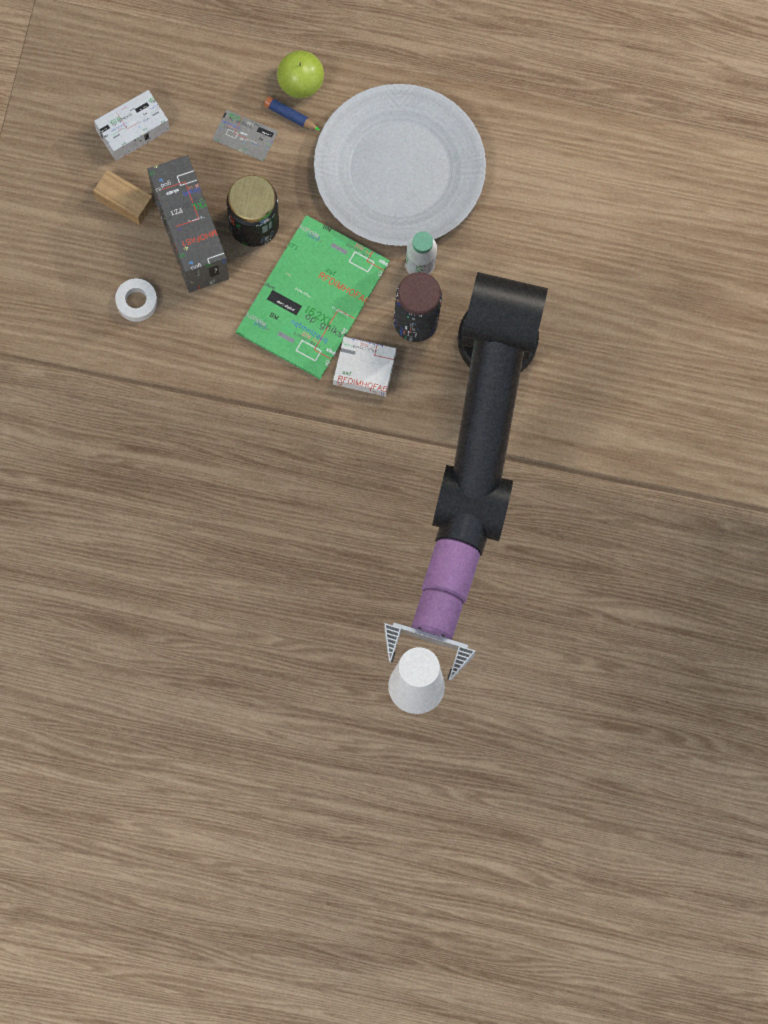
depth of the box @ [132, 125] ... 3.42 m
depth of the book @ [312, 297] ... 3.40 m
depth of the card @ [245, 135] ... 3.46 m
depth of pixel [460, 525] ... 3.22 m
depth of pixel [390, 60] ... 4.24 m
depth of pixel [647, 782] ... 3.96 m
point-to-point distance pixel [215, 231]–the card @ [245, 135] ... 0.22 m
